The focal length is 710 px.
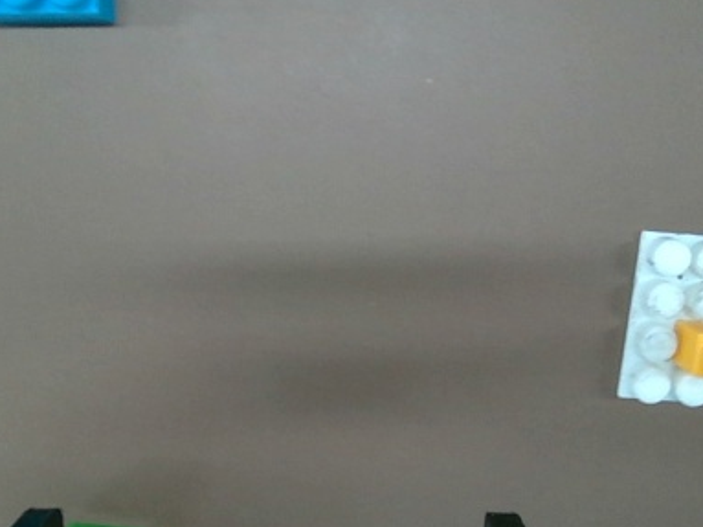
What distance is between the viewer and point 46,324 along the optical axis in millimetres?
536

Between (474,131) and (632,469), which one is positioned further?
(632,469)

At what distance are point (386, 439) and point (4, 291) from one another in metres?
0.32

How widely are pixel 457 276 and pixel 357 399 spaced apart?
0.12 m

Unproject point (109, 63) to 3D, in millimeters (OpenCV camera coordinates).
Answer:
(-172, -142, 496)

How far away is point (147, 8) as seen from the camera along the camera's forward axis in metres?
0.49

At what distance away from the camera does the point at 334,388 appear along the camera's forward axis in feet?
1.80

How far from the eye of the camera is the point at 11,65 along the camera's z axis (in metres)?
0.50

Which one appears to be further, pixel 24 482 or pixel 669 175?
pixel 24 482

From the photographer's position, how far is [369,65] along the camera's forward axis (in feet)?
1.64

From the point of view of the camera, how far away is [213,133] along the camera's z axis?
50.8 centimetres

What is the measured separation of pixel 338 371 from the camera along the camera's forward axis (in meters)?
0.55

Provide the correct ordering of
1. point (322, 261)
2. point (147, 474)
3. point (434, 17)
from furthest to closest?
point (147, 474) → point (322, 261) → point (434, 17)

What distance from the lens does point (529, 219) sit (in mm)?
524

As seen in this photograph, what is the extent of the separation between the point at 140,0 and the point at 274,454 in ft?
1.16

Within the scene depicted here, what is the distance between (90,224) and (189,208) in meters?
0.08

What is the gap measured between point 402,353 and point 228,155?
0.20 meters

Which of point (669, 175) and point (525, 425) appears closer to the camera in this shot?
point (669, 175)

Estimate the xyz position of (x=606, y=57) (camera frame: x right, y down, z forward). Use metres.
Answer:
(0.177, -0.143, 0.501)

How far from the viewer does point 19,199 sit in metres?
0.52

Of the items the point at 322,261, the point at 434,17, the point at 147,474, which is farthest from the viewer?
the point at 147,474

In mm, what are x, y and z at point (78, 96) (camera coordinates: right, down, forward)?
(-197, -120, 501)
